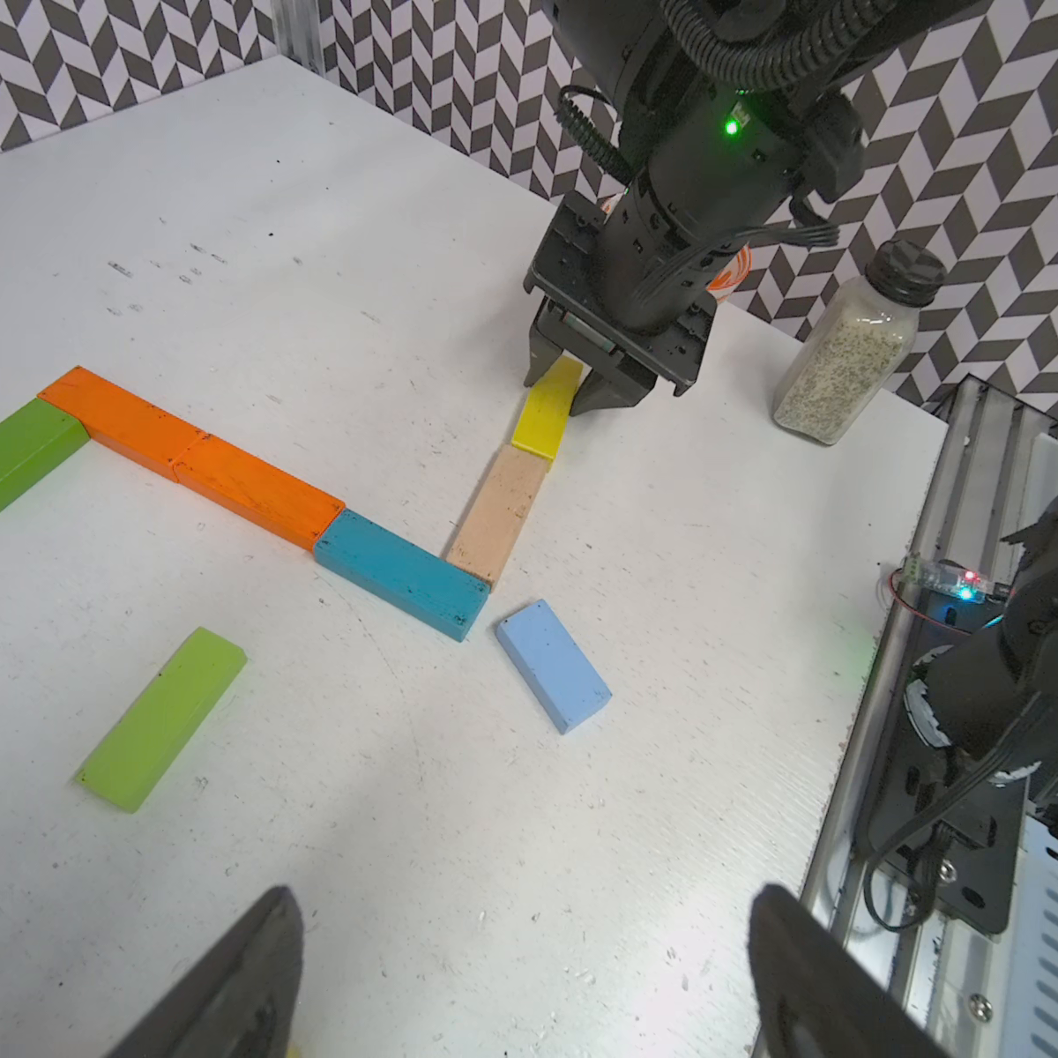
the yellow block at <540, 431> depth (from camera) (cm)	37.4
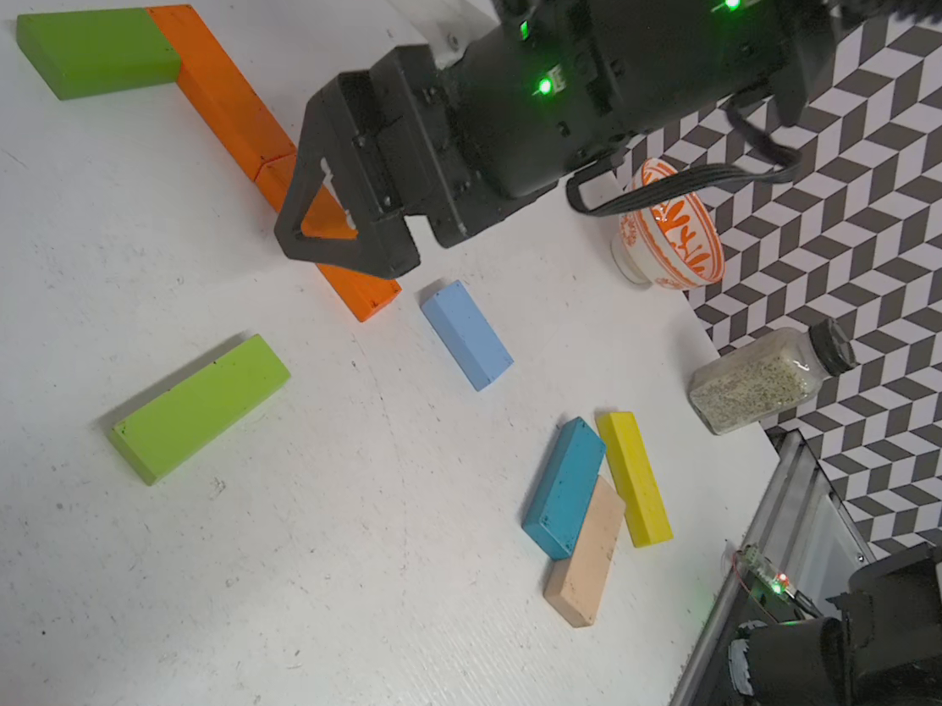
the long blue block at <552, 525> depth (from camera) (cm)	32.9
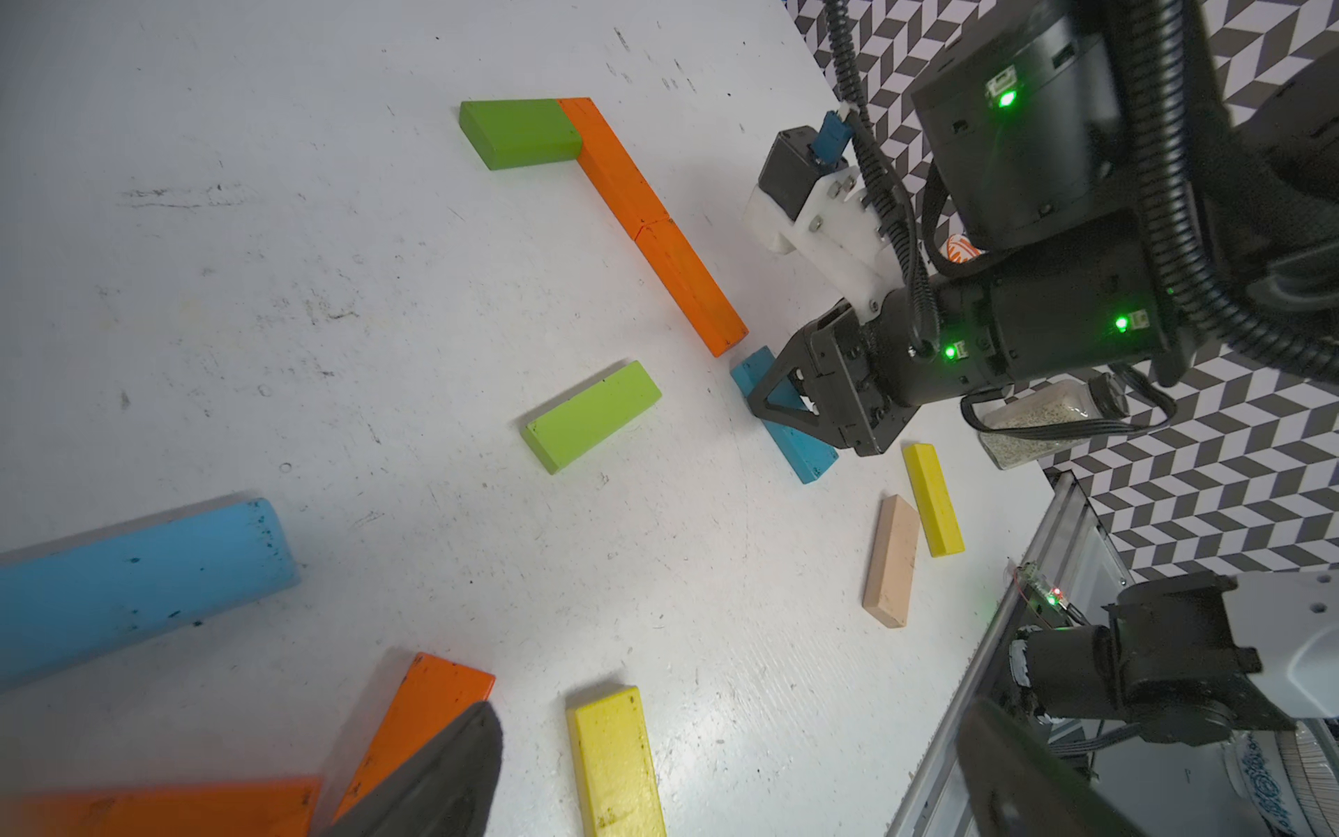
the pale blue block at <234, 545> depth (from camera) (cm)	15.0
